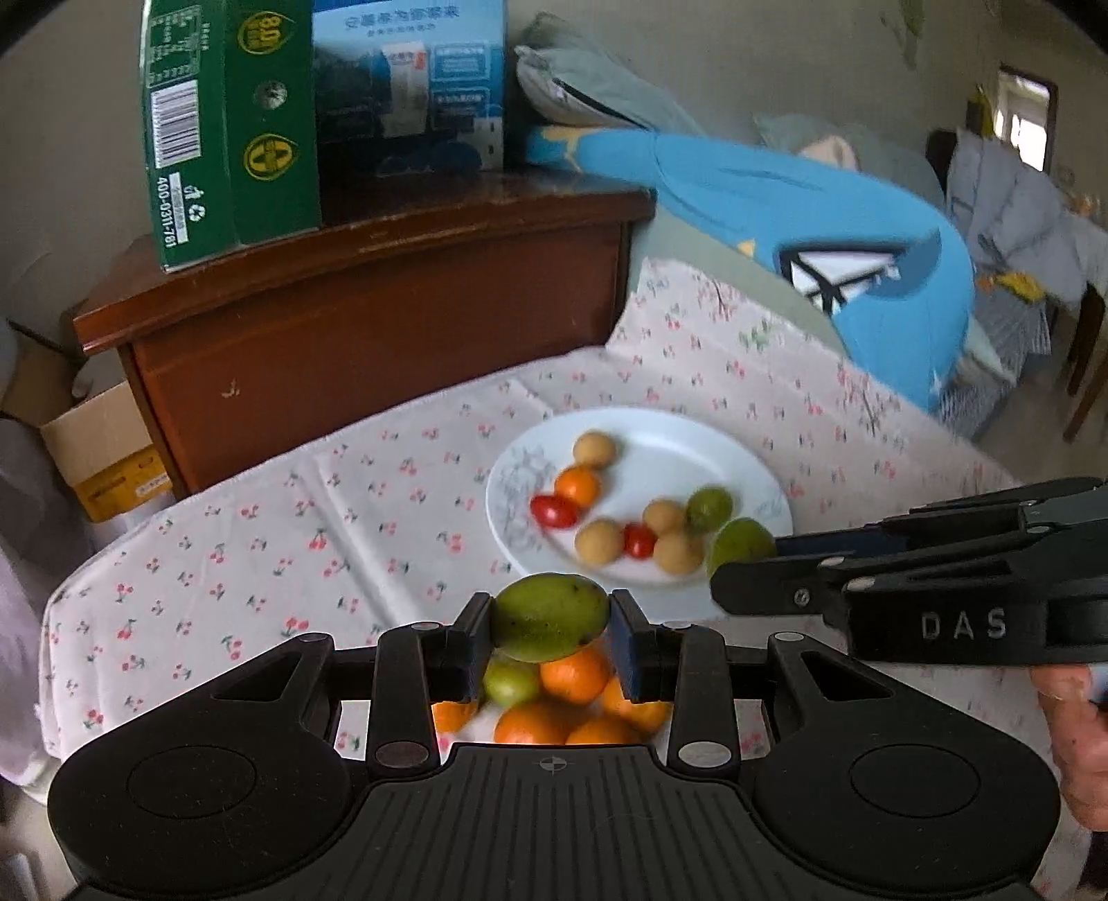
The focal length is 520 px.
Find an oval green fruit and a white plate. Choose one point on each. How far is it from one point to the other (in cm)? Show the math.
Oval green fruit: at (548, 614), depth ≈ 14.3 cm
White plate: at (671, 455), depth ≈ 38.9 cm
Offset in the image plane ≈ 10.7 cm
Depth offset = 38.9 − 14.3 = 24.6 cm
Total distance = √(offset in the image plane² + depth offset²) = √(10.7² + 24.6²) = 26.8 cm
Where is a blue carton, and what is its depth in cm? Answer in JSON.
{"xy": [409, 76], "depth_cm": 43.1}
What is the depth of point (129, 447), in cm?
37.8
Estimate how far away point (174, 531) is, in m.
0.302
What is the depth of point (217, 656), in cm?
24.0
